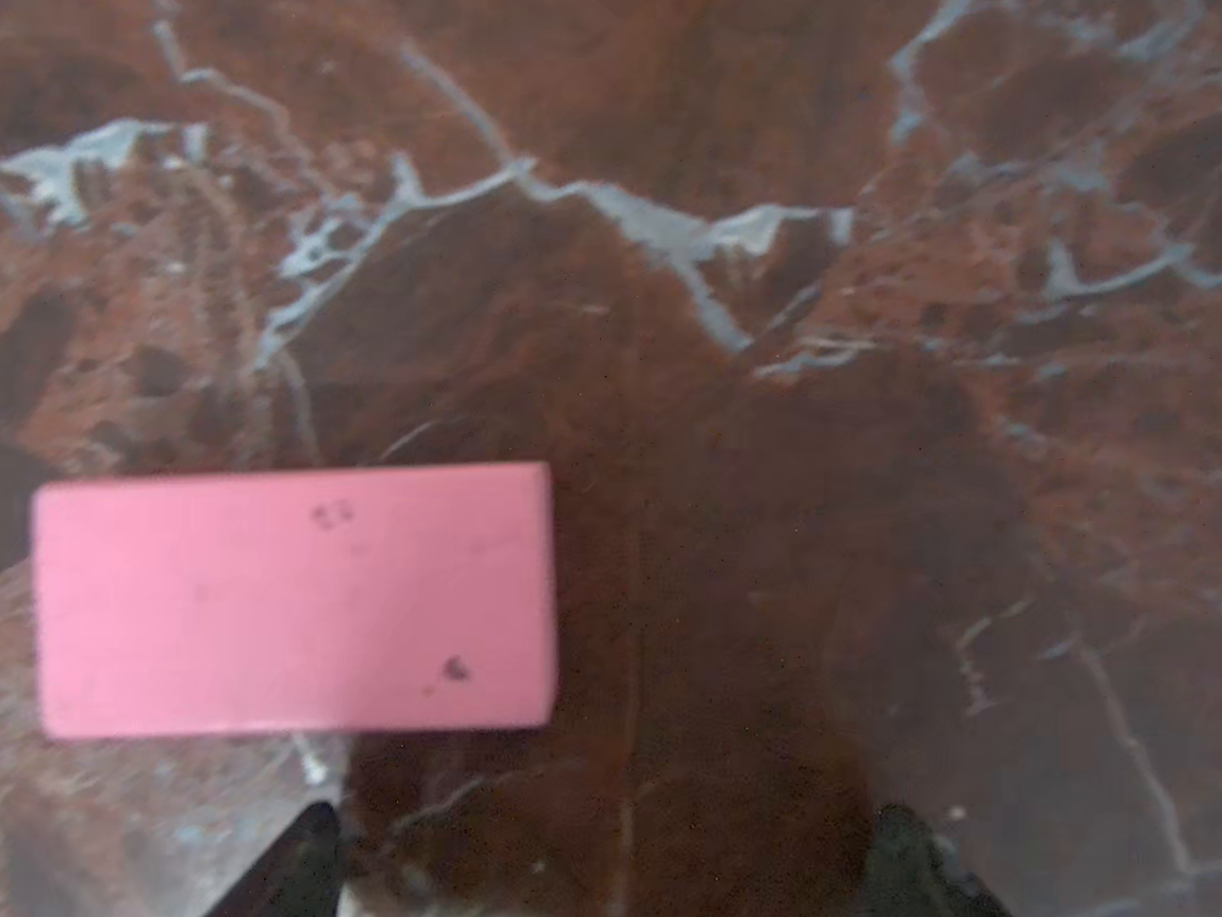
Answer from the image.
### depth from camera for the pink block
3.4 inches

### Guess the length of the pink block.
2.4 inches

